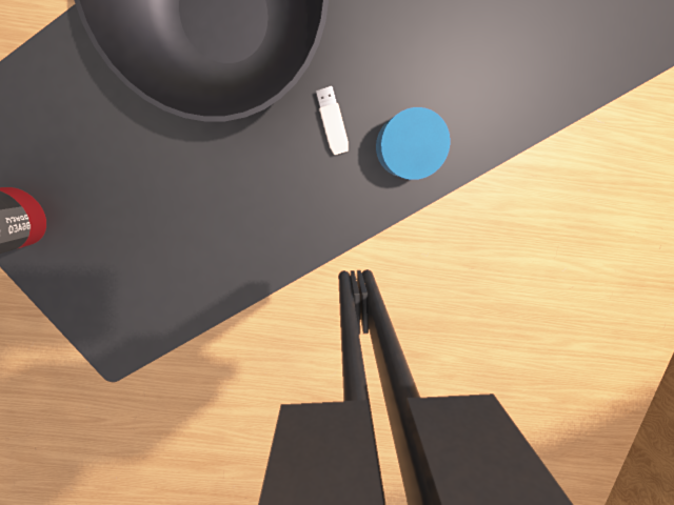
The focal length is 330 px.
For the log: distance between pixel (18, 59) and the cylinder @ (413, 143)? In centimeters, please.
28.3
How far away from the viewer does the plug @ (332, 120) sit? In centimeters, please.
23.8
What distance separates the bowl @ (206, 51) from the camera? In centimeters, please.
23.0
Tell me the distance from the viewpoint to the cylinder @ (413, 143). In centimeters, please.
22.2
